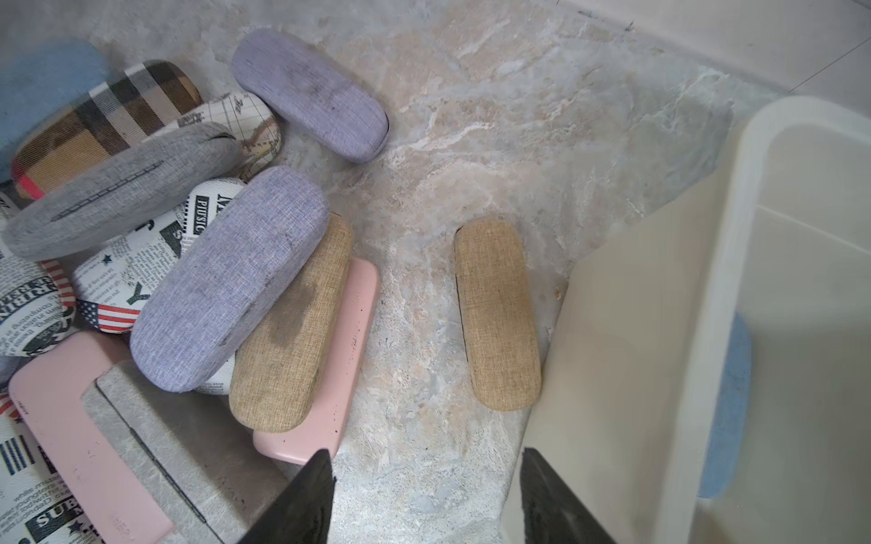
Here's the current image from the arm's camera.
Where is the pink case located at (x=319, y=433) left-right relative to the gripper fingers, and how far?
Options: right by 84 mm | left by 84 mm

left by 84 mm

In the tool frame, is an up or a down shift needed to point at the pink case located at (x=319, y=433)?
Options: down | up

down

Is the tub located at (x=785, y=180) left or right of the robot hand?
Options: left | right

right

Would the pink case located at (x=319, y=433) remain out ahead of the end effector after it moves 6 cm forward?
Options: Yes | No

Yes

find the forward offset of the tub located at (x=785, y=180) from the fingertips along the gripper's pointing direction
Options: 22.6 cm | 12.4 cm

12.4 cm

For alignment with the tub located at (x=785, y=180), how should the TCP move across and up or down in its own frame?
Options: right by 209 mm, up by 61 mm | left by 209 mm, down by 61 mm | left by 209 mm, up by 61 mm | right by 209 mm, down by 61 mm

right by 209 mm, up by 61 mm

